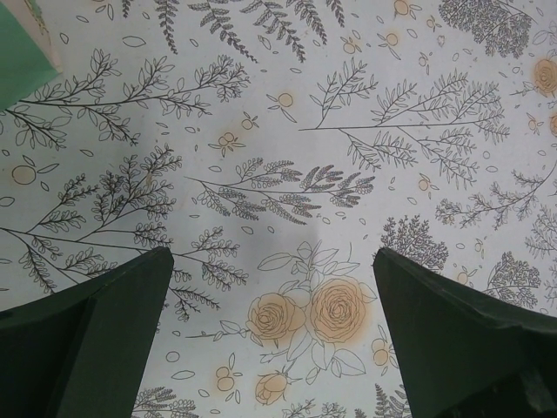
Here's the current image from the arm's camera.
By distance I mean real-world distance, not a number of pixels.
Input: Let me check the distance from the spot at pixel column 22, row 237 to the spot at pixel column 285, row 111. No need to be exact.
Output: 6 inches
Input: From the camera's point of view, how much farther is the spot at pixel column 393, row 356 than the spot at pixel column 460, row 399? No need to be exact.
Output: 5 inches
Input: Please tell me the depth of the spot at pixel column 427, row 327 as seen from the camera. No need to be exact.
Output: 4 inches
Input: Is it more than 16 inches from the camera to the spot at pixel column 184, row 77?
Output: no
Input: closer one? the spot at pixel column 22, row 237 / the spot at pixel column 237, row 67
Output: the spot at pixel column 22, row 237
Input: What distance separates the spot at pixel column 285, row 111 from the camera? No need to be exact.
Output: 8 inches
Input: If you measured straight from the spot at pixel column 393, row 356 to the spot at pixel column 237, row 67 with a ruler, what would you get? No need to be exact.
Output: 8 inches
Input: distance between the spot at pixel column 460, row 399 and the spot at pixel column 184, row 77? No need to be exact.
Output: 7 inches
